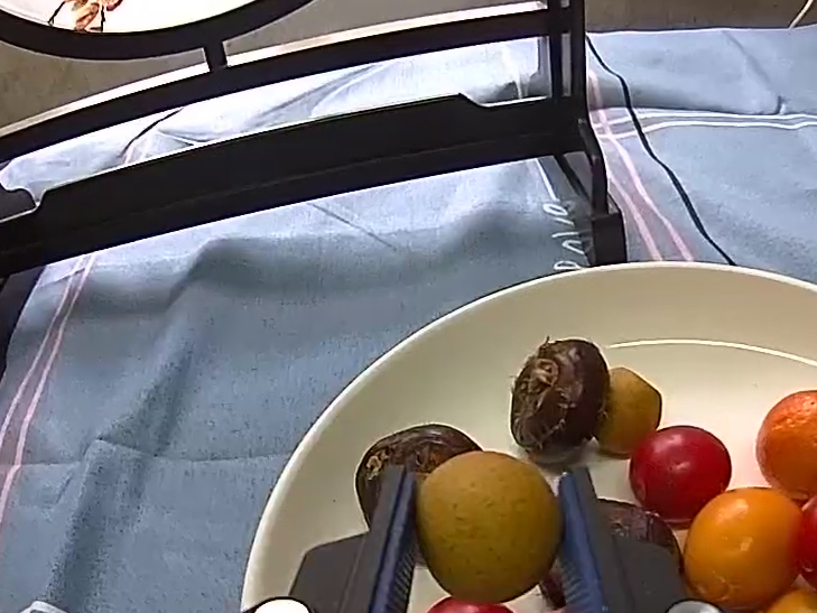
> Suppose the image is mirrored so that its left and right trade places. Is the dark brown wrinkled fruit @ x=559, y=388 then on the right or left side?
Left
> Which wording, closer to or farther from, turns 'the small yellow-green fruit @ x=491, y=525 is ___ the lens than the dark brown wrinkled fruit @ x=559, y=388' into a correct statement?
Closer to
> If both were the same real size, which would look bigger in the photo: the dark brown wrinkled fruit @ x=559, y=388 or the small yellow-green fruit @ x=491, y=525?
The small yellow-green fruit
